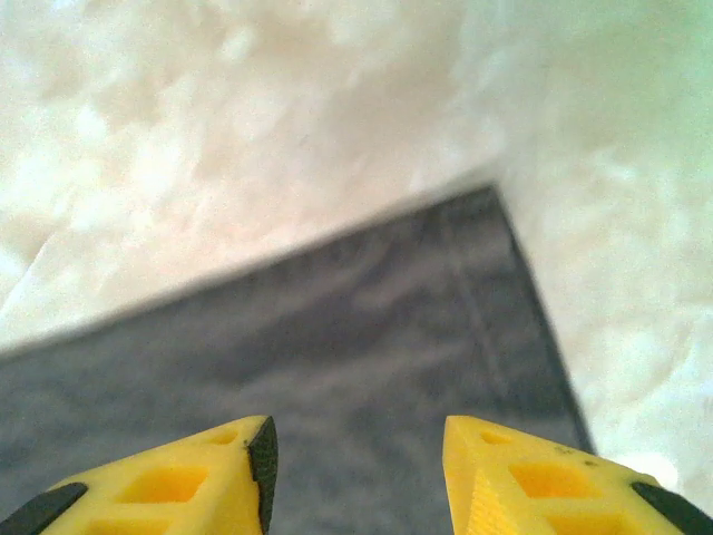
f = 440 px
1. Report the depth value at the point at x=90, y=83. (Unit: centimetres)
Around 20.5 centimetres.
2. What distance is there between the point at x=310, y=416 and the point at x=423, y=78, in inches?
Around 5.9 inches.
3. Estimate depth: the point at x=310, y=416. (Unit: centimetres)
Around 19.4 centimetres.
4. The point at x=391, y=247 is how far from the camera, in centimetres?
Around 18.2 centimetres.
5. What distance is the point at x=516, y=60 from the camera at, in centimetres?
Around 16.7 centimetres.
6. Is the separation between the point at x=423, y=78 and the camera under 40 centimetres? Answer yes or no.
Yes.
